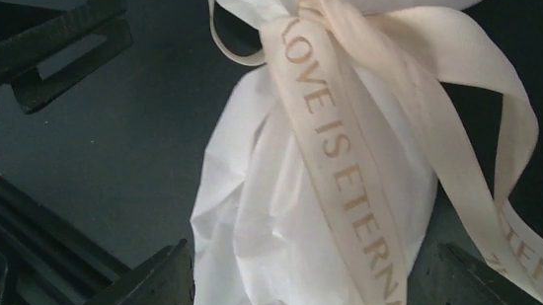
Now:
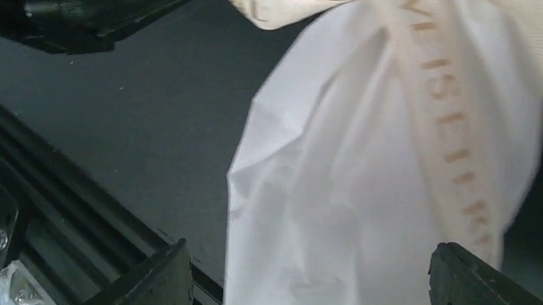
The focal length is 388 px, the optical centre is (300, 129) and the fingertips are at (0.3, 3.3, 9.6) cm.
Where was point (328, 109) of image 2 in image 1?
[259, 157]
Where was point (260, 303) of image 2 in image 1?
out of view
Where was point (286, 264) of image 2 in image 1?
[240, 294]
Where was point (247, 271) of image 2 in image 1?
out of view
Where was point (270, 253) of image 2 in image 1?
[227, 286]
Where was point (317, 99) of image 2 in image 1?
[251, 148]
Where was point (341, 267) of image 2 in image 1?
[283, 293]
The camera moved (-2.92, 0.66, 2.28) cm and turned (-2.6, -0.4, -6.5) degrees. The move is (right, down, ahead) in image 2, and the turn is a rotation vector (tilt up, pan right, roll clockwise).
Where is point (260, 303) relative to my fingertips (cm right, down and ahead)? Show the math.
In image 1: out of view, so can't triangulate
Depth ≈ 12.8 cm
Right of the camera = (x - centre x) · depth / focal length = (260 - 300) · 12.8 / 388 = -1.3 cm
Down from the camera = (y - centre y) · depth / focal length = (303 - 129) · 12.8 / 388 = 5.7 cm
Offset = (right, down, depth) - fingertips = (-1.3, 5.7, 12.8) - (0.3, 3.3, 9.6) = (-1.6, 2.4, 3.2) cm
Between the fingers? no
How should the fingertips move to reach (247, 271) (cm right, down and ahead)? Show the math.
In image 1: out of view, so can't triangulate
Depth ≈ 13.5 cm
Right of the camera = (x - centre x) · depth / focal length = (247 - 300) · 13.5 / 388 = -1.8 cm
Down from the camera = (y - centre y) · depth / focal length = (271 - 129) · 13.5 / 388 = 4.9 cm
Offset = (right, down, depth) - fingertips = (-1.8, 4.9, 13.5) - (0.3, 3.3, 9.6) = (-2.1, 1.6, 3.9) cm
Between the fingers? no
